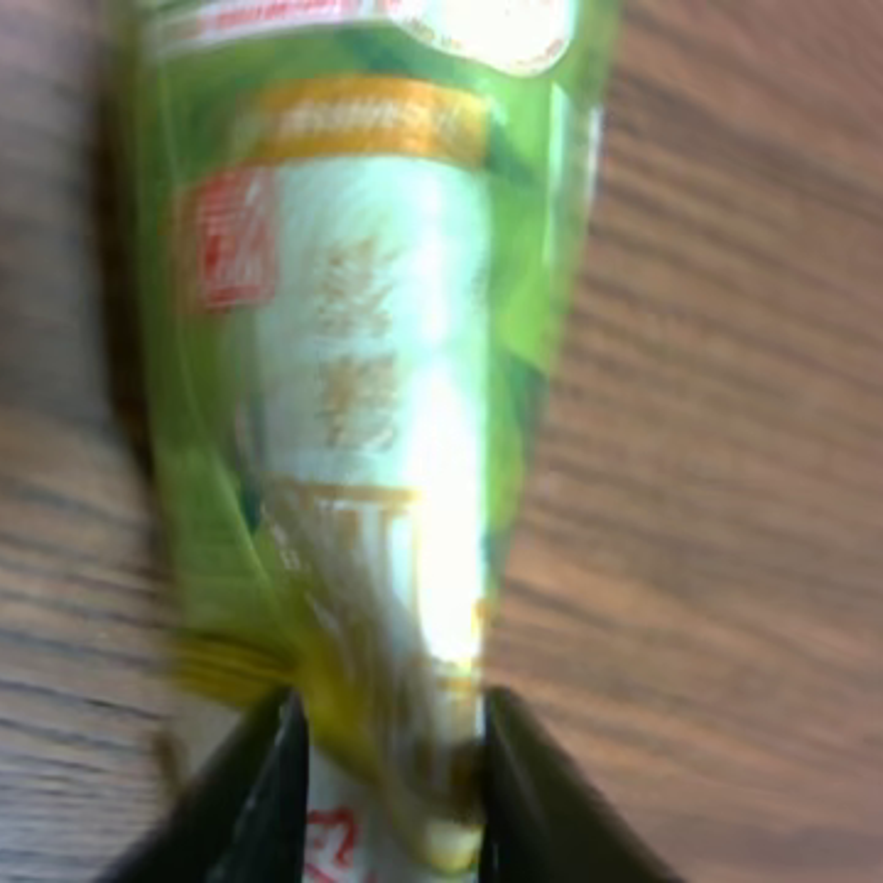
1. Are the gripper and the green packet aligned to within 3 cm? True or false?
false
